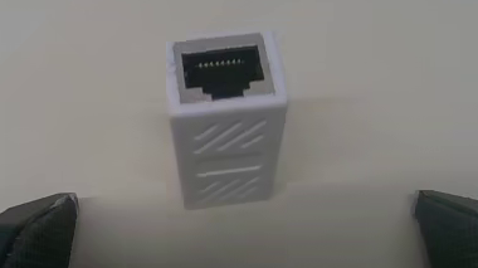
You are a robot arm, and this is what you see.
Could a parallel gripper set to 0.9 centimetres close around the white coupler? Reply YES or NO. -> NO.
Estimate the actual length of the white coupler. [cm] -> 3.6
